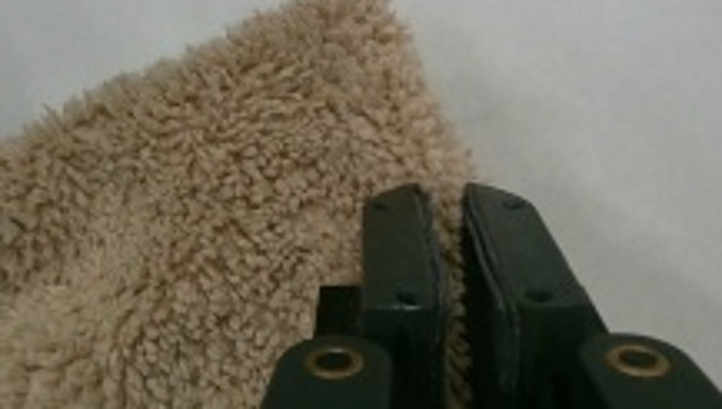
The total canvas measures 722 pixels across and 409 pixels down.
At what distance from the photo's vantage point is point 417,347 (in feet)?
0.247

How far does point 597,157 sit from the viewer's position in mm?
137

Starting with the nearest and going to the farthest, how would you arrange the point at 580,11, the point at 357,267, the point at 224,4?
the point at 357,267, the point at 580,11, the point at 224,4

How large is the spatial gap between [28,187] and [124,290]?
25 millimetres

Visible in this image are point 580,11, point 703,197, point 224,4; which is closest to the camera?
point 703,197

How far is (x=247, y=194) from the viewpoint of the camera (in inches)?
4.26

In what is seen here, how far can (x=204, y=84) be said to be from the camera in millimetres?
119

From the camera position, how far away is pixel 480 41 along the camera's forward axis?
0.514 ft

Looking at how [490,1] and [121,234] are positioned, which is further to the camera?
[490,1]

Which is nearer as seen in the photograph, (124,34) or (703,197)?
(703,197)

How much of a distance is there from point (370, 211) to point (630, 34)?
0.085 metres

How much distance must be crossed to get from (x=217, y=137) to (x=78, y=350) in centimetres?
3.7

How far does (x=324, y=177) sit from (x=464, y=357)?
3.4 centimetres

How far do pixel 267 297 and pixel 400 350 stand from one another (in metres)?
0.031

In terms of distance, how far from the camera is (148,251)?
107 millimetres

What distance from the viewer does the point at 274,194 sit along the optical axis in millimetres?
108

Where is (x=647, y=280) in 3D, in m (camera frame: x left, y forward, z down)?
(-0.049, 0.123, 0.013)

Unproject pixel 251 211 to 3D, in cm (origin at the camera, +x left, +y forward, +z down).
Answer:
(1.6, 10.7, 0.1)

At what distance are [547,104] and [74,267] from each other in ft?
0.305

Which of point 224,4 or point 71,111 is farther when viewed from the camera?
point 224,4

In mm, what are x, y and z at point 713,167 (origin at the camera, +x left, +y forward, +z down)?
(-65, 132, -7)

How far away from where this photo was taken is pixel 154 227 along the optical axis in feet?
0.357

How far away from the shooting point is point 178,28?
0.176 meters
